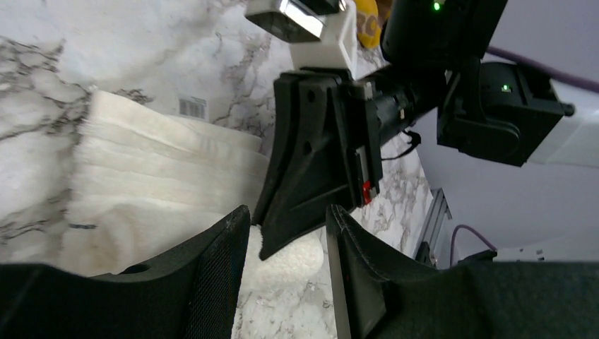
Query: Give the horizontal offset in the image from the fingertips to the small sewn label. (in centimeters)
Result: 8.1 centimeters left or so.
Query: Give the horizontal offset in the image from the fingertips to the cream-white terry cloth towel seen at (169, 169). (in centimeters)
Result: 8.2 centimeters left or so.
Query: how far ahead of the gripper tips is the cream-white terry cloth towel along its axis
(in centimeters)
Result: Approximately 5.4 centimeters.
